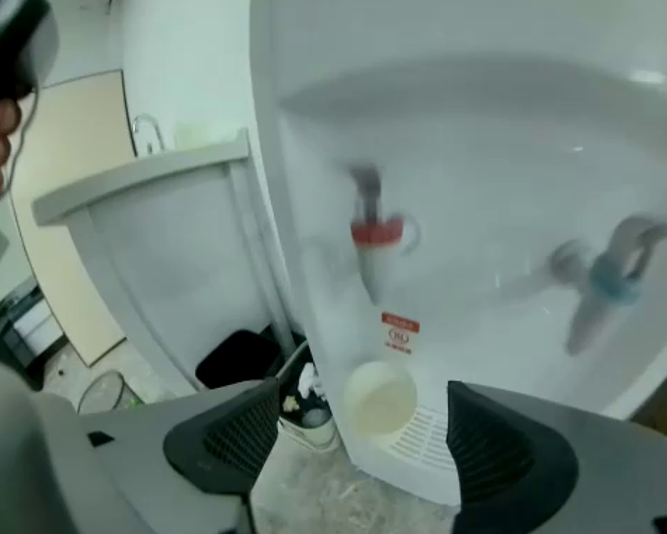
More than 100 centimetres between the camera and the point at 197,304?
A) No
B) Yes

A) No

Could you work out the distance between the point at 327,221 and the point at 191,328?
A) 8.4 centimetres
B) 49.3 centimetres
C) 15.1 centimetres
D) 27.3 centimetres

B) 49.3 centimetres

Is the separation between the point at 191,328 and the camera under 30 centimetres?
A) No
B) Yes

A) No

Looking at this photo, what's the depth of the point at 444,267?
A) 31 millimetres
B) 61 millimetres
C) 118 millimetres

C) 118 millimetres

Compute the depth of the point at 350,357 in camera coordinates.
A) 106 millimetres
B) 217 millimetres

B) 217 millimetres

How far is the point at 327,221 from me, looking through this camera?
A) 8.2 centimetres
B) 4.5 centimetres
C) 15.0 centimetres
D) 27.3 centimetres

C) 15.0 centimetres

